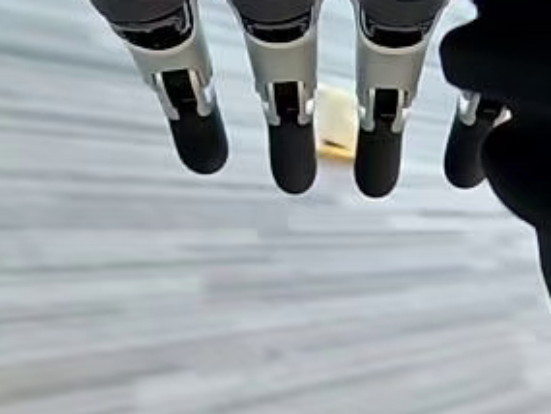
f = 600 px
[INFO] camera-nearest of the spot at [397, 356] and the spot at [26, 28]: The spot at [26, 28].
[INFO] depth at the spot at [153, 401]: 0.636 m.
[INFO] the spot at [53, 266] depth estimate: 0.619 m.
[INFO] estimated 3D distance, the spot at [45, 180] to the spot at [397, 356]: 0.515 m.
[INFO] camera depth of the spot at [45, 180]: 0.638 m.
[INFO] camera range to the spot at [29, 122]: 0.647 m.
